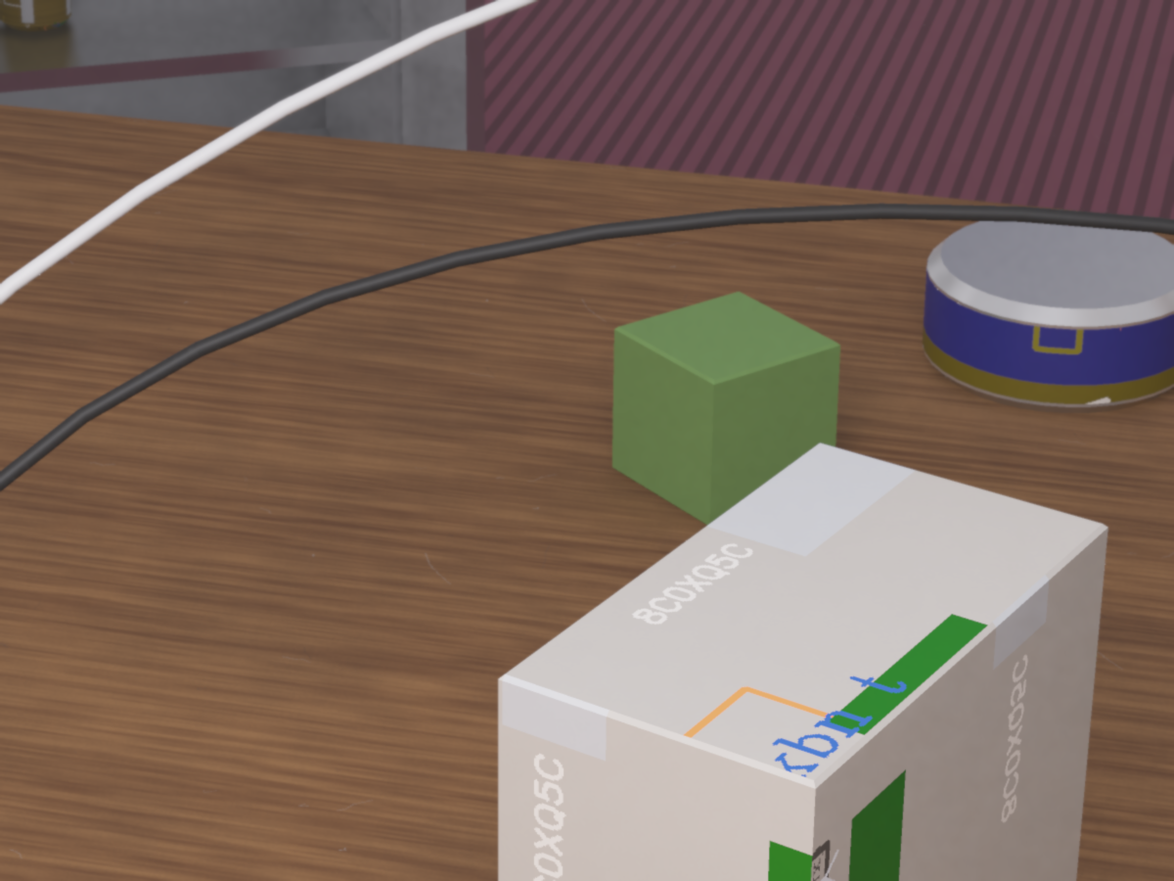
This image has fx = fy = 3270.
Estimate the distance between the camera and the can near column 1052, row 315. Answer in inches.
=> 39.0 inches
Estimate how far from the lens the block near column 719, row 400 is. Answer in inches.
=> 36.2 inches
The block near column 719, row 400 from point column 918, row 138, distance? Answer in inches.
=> 87.7 inches
